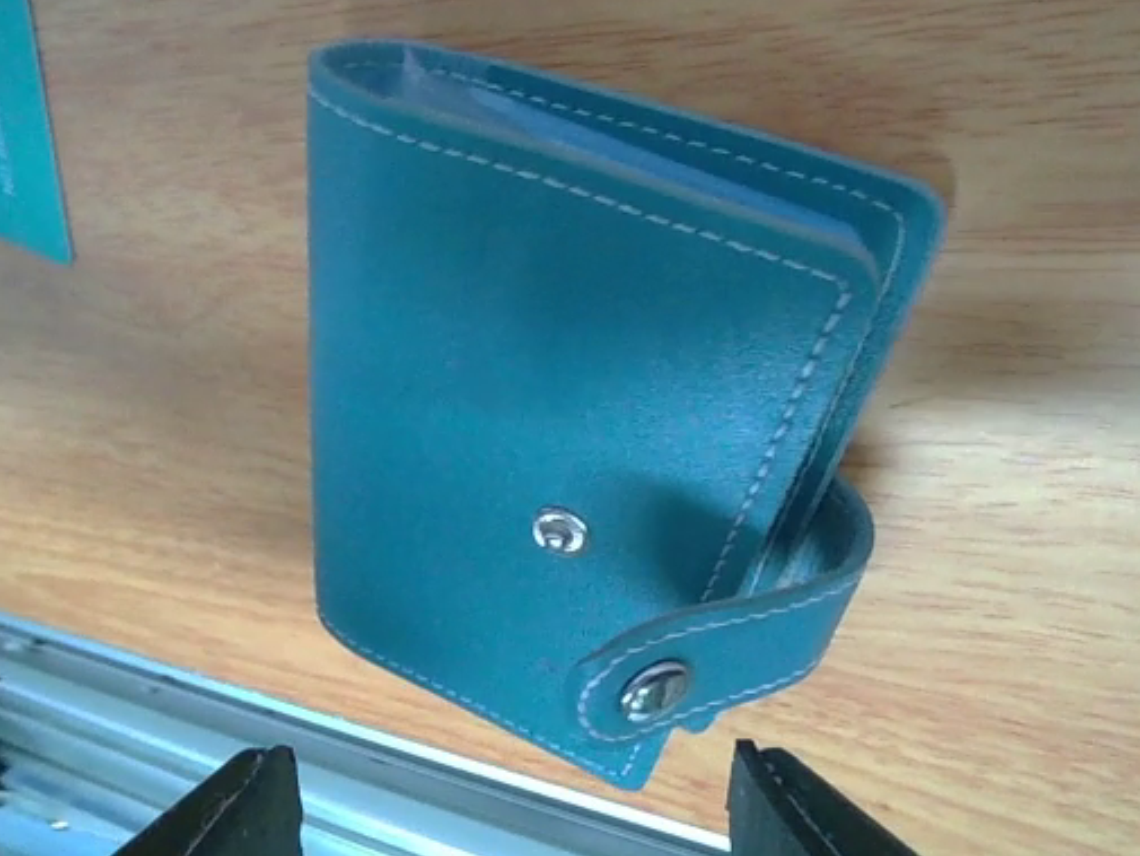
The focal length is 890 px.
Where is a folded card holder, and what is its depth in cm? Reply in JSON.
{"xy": [538, 396], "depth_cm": 11.4}
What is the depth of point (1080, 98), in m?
0.090
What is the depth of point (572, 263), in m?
0.102
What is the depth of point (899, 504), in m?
0.125
